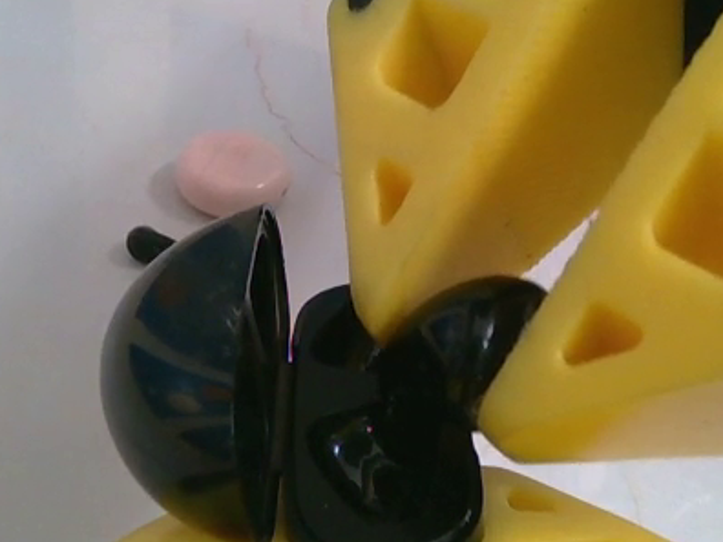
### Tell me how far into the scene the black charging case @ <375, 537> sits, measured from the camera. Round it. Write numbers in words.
seven centimetres

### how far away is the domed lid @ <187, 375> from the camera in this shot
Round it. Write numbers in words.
seven centimetres

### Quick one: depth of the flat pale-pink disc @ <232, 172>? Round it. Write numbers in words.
thirty-one centimetres

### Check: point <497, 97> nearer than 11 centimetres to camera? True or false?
true

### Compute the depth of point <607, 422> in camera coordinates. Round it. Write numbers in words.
six centimetres

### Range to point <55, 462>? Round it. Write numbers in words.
twenty-two centimetres

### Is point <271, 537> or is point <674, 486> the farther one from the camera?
point <674, 486>

